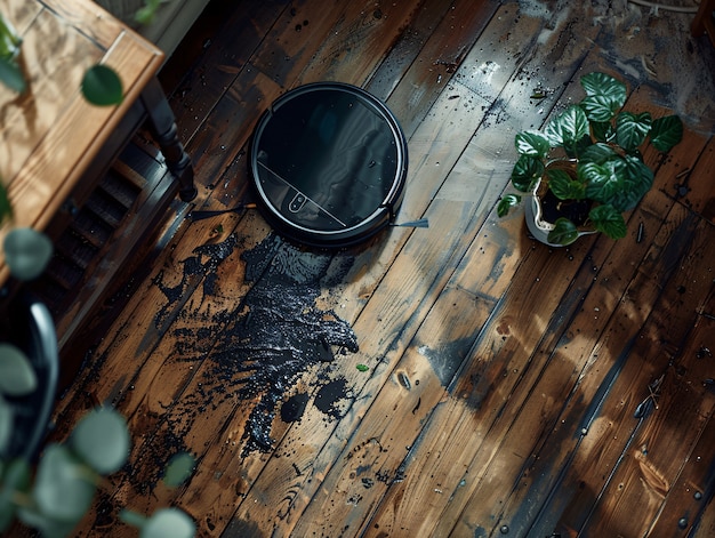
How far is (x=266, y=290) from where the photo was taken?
6.20 ft

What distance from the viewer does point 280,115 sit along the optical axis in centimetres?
190

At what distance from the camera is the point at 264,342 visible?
187cm

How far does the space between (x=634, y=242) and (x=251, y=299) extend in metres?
1.10

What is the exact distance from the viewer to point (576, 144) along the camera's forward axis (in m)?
1.57

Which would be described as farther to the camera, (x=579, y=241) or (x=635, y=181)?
(x=579, y=241)

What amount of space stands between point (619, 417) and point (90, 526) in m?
1.44

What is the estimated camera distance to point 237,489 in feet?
5.99

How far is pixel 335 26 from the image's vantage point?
2.00 metres

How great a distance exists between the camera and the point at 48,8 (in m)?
1.26

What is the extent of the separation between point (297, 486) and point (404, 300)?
1.90ft

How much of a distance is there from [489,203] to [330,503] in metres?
0.94

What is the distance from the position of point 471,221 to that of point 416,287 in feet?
0.81

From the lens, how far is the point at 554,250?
1940 millimetres

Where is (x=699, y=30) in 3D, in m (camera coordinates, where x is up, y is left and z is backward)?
(0.69, -0.99, -1.98)

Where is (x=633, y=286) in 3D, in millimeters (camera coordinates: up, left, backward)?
(-49, -782, -1937)

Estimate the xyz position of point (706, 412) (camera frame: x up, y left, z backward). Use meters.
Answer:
(-0.40, -0.97, -1.90)

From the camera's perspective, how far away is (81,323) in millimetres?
1740

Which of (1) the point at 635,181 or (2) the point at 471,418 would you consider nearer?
(1) the point at 635,181

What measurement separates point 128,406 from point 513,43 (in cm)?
150
